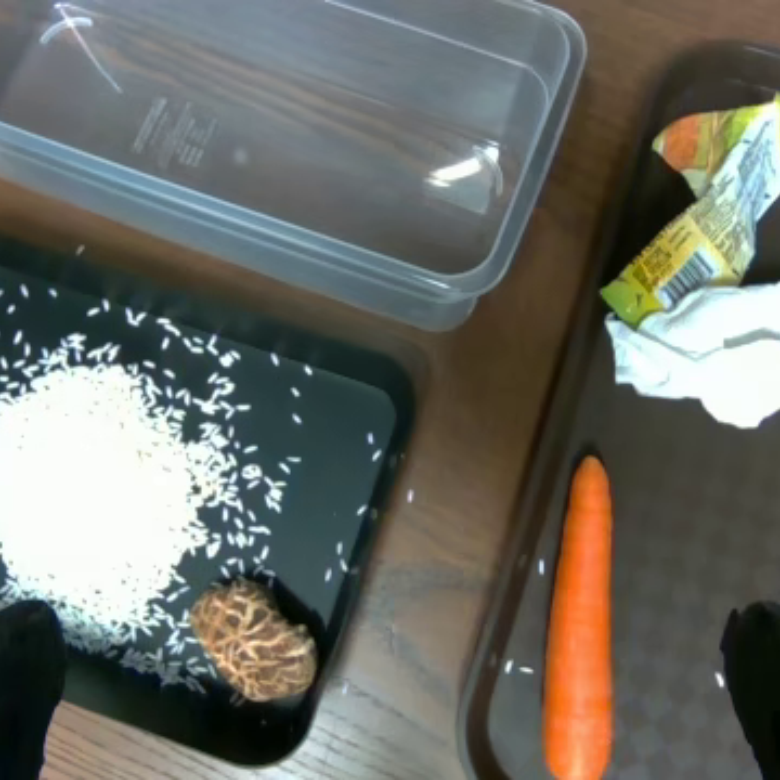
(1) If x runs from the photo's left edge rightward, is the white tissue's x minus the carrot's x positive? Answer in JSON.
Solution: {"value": "yes"}
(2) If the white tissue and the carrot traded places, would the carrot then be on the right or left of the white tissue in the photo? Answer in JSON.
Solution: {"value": "right"}
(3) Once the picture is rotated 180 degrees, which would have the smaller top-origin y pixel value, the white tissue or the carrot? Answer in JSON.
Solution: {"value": "the carrot"}
